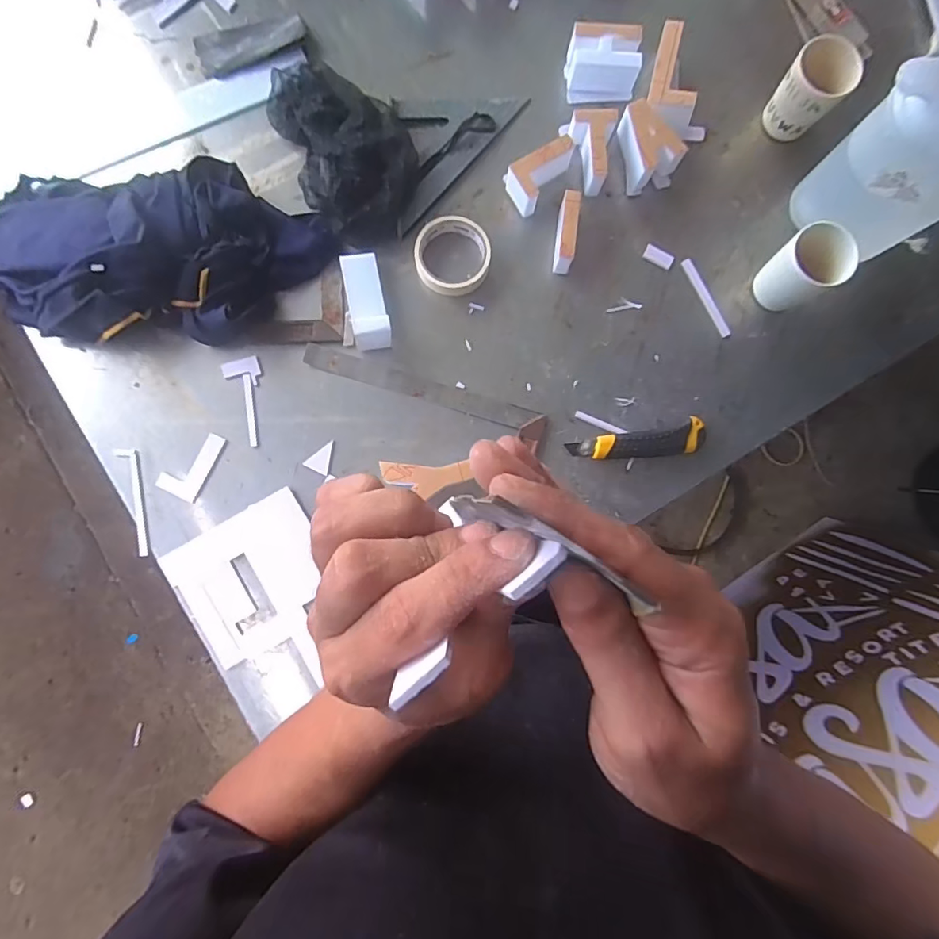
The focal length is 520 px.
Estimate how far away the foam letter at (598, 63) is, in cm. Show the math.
Opposite edges: (603, 22), (603, 104)
True size ≈ 10.1 cm
Size in the image = 104 − 22 = 82 px
Distance = focal length × true size ÷ size in the image = 520 × 10.1 ÷ 82 = 64.0 cm
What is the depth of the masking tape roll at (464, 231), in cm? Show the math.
Opposite edges: (452, 215), (452, 296)
True size ≈ 9.8 cm
Size in the image = 296 − 215 = 81 px
Distance = focal length × true size ÷ size in the image = 520 × 9.8 ÷ 81 = 62.9 cm
